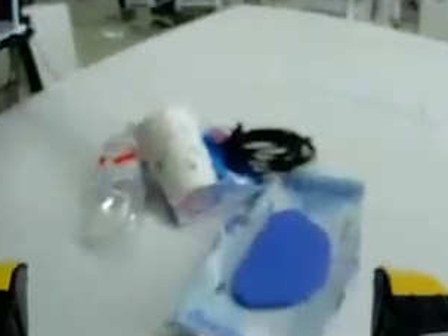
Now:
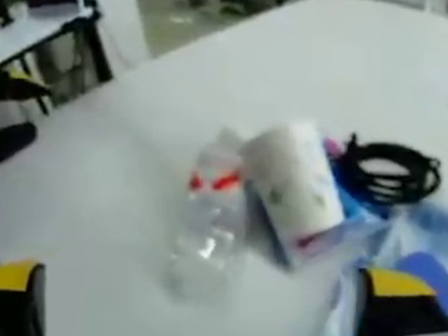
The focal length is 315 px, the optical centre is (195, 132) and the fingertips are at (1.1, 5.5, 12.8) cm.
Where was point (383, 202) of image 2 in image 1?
[260, 172]
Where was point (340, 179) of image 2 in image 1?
[224, 157]
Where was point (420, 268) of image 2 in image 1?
[290, 220]
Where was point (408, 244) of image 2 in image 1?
[281, 203]
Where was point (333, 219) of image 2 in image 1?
[205, 181]
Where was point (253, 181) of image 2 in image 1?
[144, 156]
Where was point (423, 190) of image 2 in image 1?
[297, 161]
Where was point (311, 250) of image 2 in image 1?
[193, 209]
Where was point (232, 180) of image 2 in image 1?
[129, 157]
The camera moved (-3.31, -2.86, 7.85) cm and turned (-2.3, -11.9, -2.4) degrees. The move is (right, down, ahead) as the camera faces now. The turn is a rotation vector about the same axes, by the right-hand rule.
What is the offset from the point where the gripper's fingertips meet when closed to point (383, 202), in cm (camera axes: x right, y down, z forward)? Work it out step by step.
Match in image 1: (260, 172)
Lens distortion: too large to triangulate
Depth by eye ~ 24.5 cm
Right of the camera ~ 17.1 cm
Down from the camera ~ 6.4 cm
Offset = (right, down, depth) - fingertips = (17.1, 6.4, 24.5) - (1.1, 5.5, 12.8) = (16.0, 0.9, 11.7) cm
Between the fingers? no
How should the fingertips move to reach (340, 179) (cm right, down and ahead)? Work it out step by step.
Match in image 1: (224, 157)
Lens distortion: too large to triangulate
Depth by eye ~ 28.7 cm
Right of the camera ~ 14.4 cm
Down from the camera ~ 4.7 cm
Offset = (right, down, depth) - fingertips = (14.4, 4.7, 28.7) - (1.1, 5.5, 12.8) = (13.3, -0.8, 15.9) cm
Between the fingers? no
